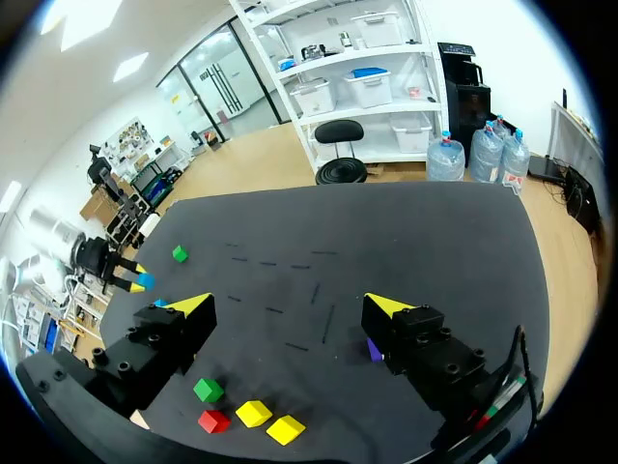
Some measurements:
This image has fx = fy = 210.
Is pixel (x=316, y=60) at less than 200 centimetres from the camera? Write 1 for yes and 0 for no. 1
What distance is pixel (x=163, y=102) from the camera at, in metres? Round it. It's 3.75 metres away.
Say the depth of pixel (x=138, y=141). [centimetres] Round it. About 390 centimetres from the camera.
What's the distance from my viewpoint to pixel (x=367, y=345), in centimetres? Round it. 21 centimetres from the camera.
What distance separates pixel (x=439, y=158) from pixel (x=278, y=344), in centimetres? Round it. I get 125 centimetres.
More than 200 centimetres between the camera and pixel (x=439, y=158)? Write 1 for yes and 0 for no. 0
